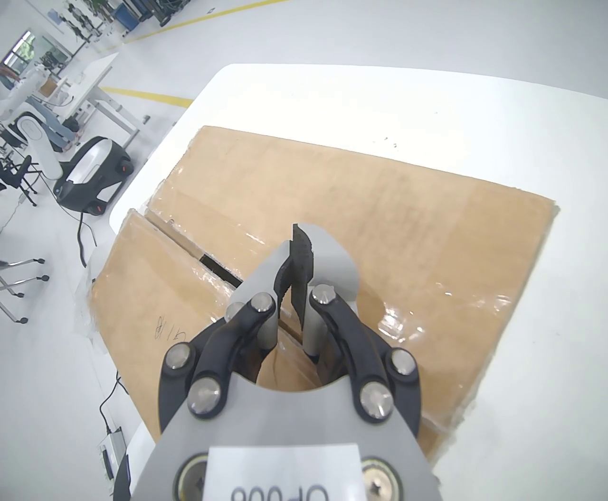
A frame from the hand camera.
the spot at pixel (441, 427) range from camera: 0.1 metres.
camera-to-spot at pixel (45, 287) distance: 1.9 metres.
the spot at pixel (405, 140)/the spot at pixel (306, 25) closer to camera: The spot at pixel (405, 140).
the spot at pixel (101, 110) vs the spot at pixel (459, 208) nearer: The spot at pixel (459, 208).
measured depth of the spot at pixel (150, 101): 2.5 metres.
